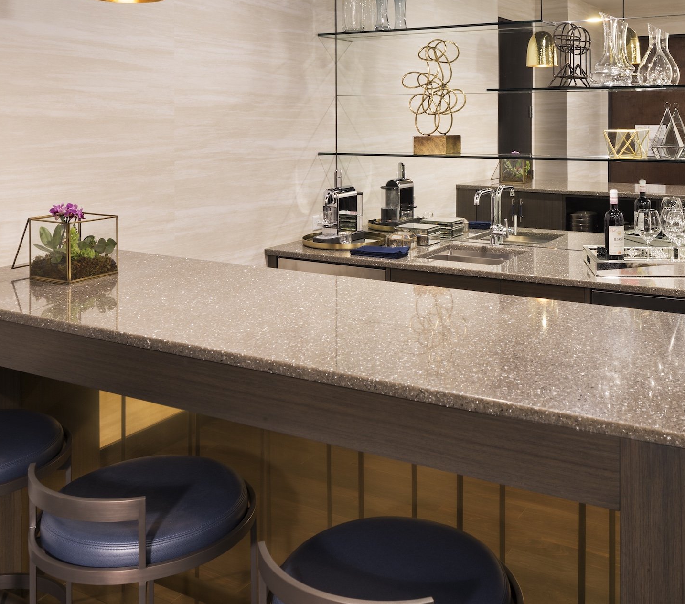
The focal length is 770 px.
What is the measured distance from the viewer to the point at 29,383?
240cm

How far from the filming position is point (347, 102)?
12.0 feet

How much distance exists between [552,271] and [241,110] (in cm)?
141

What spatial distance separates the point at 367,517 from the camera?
5.38ft

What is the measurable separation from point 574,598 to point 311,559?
1.78ft

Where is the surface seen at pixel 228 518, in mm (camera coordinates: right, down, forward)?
(-214, 411, 1555)

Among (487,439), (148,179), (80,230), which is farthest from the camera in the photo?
(148,179)

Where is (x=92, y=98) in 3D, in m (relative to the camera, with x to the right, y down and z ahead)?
(-0.81, -0.67, 2.55)

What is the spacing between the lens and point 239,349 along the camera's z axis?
1497 mm

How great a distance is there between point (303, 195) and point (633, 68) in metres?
1.55

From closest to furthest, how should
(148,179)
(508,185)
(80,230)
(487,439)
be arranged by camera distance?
(487,439)
(80,230)
(148,179)
(508,185)

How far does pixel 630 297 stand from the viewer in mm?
2527

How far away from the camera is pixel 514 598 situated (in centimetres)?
130

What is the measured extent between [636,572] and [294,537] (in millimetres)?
993

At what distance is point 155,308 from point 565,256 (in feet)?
5.89

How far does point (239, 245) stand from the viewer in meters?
3.24

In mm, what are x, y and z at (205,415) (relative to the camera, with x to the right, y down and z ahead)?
(-305, 251, 1817)

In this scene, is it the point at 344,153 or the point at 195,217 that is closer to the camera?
the point at 195,217

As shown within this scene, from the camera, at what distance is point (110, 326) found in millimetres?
1712

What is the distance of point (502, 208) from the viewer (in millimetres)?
3452

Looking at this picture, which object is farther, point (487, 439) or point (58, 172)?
point (58, 172)

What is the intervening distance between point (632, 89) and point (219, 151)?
1652mm

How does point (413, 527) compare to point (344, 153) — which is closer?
point (413, 527)
